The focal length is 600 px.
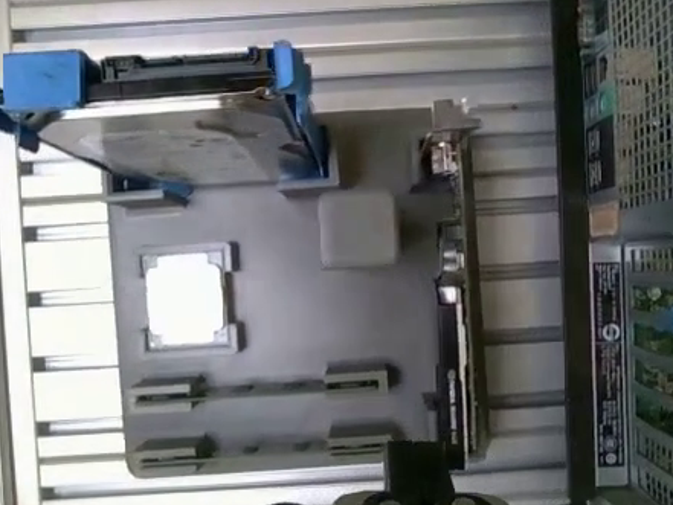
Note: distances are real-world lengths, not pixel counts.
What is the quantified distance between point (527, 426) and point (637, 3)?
0.780 ft

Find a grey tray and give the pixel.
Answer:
[276, 339]

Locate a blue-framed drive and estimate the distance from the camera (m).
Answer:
(154, 115), 0.218 m

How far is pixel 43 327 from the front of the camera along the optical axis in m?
0.374

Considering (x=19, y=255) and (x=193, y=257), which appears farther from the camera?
(x=19, y=255)

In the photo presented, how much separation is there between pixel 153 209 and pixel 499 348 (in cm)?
22.3

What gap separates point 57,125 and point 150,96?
1.62 inches

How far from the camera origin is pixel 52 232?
0.376 metres

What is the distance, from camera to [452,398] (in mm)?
279

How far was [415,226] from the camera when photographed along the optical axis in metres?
0.351

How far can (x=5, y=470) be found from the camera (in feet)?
1.230

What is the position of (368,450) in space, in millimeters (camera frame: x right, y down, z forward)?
(18, 112, 333)

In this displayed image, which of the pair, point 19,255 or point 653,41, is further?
point 19,255

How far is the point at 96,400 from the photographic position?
1.215ft

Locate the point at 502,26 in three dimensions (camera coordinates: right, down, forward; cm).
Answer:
(10.1, -13.8, 36.5)

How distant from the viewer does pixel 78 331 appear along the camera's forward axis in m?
0.372

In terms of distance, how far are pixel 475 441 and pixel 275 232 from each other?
6.42 inches

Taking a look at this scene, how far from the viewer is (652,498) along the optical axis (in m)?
0.306

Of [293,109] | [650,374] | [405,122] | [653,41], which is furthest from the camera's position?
[405,122]
